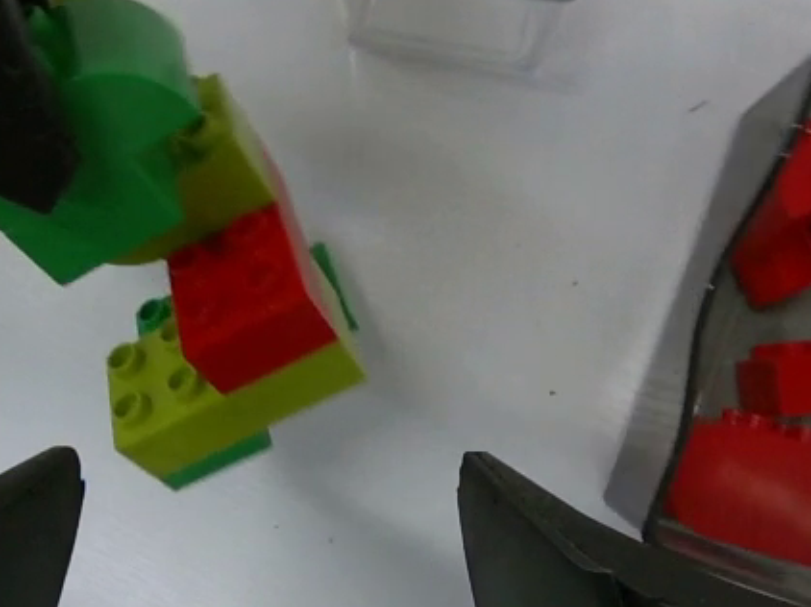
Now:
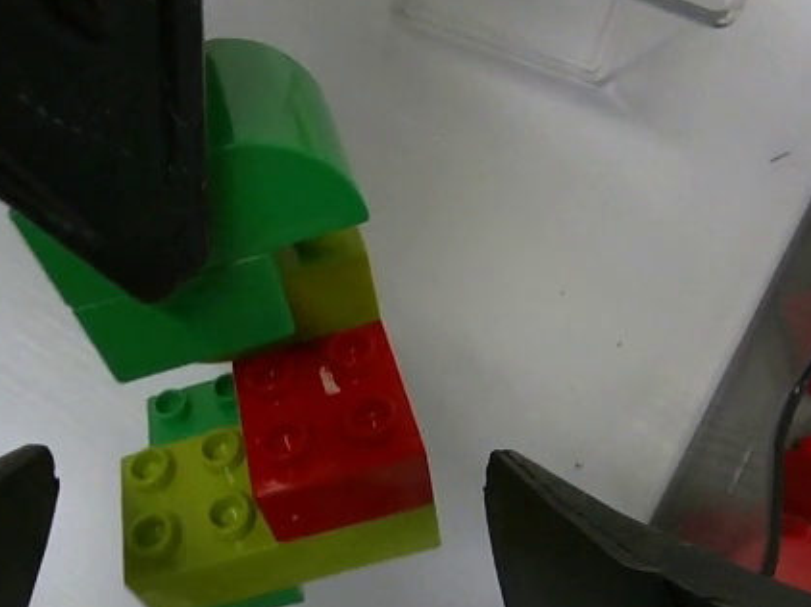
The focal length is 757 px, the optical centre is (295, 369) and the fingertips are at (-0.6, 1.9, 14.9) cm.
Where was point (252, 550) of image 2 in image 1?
[203, 403]
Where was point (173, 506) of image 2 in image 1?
[143, 383]
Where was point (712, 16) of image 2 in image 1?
out of view
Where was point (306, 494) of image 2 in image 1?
[224, 346]
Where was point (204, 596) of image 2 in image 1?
[186, 454]
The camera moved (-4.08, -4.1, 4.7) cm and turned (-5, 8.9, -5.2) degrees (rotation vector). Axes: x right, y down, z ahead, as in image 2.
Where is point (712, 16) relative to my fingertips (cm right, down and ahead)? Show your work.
Match in image 1: out of view, so can't triangulate
Estimated depth ≈ 17.2 cm
Right of the camera = (x − centre x) × depth ÷ focal length = (712 − 295) × 17.2 ÷ 757 = 9.5 cm
Down from the camera = (y − centre y) × depth ÷ focal length = (16 − 369) × 17.2 ÷ 757 = -8.0 cm
From the fingertips = (right, down, depth) − fingertips = (9.5, -8.0, 17.2) − (-0.6, 1.9, 14.9) = (10.1, -9.9, 2.3) cm
Between the fingers? no
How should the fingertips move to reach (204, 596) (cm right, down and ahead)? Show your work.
Match in image 1: (186, 454)
Lens distortion: small
With the camera's turn undone = (186, 454) rotated by (5, -8.9, 5.2) degrees = (59, 373)
Shift in y = 373 − 596 = -223 px
Pixels from centre = 373 − 369 = 4 px
Depth = (focal length × move down − pixels from centre × move ahead) ÷ shift = (757 × (-4.1) − 4 × 4.7) ÷ (-223) = (-3103.7 − 18.8) ÷ (-223) = -3122.5 ÷ (-223) = 14.0 cm
Right of the camera = (x − centre x) × depth ÷ focal length = (204 − 295) × 14.0 ÷ 757 = -1.7 cm
Down from the camera = (y − centre y) × depth ÷ focal length = (596 − 369) × 14.0 ÷ 757 = 4.2 cm
From the fingertips = (right, down, depth) − fingertips = (-1.7, 4.2, 14.0) − (-0.6, 1.9, 14.9) = (-1.1, 2.3, -0.9) cm
Between the fingers? yes
